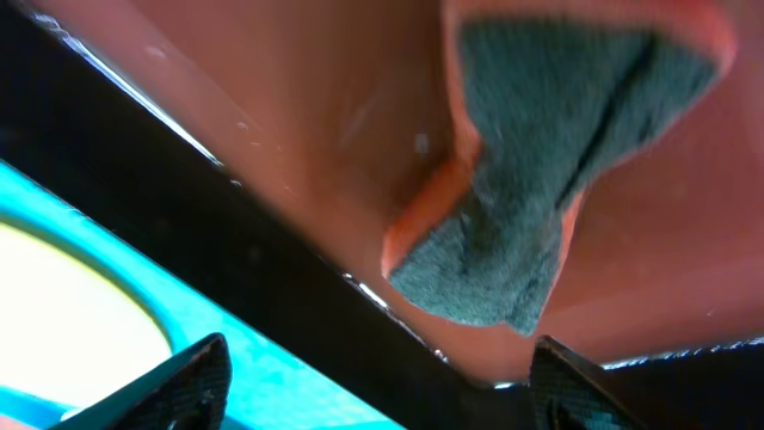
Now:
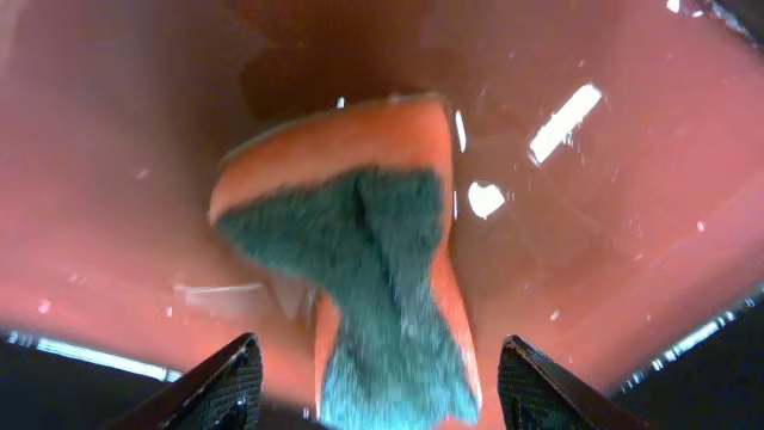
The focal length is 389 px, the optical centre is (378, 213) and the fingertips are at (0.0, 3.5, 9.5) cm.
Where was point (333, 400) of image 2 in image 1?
[418, 265]
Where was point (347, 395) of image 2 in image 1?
[435, 266]
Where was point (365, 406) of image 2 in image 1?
[449, 282]
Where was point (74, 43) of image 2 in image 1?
out of view
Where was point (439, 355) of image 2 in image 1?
[541, 262]
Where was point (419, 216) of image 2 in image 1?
[671, 105]
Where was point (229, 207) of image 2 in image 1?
[492, 11]
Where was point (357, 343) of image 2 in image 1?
[481, 218]
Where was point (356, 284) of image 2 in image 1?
[562, 147]
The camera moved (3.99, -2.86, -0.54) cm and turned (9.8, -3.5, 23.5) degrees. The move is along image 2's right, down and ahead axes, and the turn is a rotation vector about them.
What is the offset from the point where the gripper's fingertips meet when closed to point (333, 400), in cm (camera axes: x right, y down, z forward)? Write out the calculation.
In image 1: (418, 265)
Lens distortion: small
Without the rotation = (418, 265) rotated by (-9.8, 3.5, -23.5) degrees = (476, 307)
Shift in x = 476 − 333 = 143 px
Pixels from centre = 476 − 378 = 98 px
Depth = (focal length × move right − pixels from centre × move ahead) / shift = (389 × 3.99 − 98 × (-0.54)) / 143 = (1552.11 − (-52.92)) / 143 = 1605.03 / 143 = 11.2 cm
Right of the camera = (x − centre x) × depth / focal length = (333 − 378) × 11.2 / 389 = -1.3 cm
Down from the camera = (y − centre y) × depth / focal length = (400 − 213) × 11.2 / 389 = 5.4 cm
From the fingertips = (right, down, depth) − fingertips = (-1.3, 5.4, 11.2) − (0.0, 3.5, 9.5) = (-1.3, 1.9, 1.7) cm
Between the fingers? no
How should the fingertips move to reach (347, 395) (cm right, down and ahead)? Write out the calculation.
In image 1: (435, 266)
Lens distortion: small
Without the rotation = (435, 266) rotated by (-9.8, 3.5, -23.5) degrees = (492, 301)
Shift in x = 492 − 347 = 145 px
Pixels from centre = 492 − 378 = 114 px
Depth = (focal length × move right − pixels from centre × move ahead) / shift = (389 × 3.99 − 114 × (-0.54)) / 145 = (1552.11 − (-61.56)) / 145 = 1613.67 / 145 = 11.1 cm
Right of the camera = (x − centre x) × depth / focal length = (347 − 378) × 11.1 / 389 = -0.9 cm
Down from the camera = (y − centre y) × depth / focal length = (395 − 213) × 11.1 / 389 = 5.2 cm
From the fingertips = (right, down, depth) − fingertips = (-0.9, 5.2, 11.1) − (0.0, 3.5, 9.5) = (-0.9, 1.7, 1.6) cm
Between the fingers? no
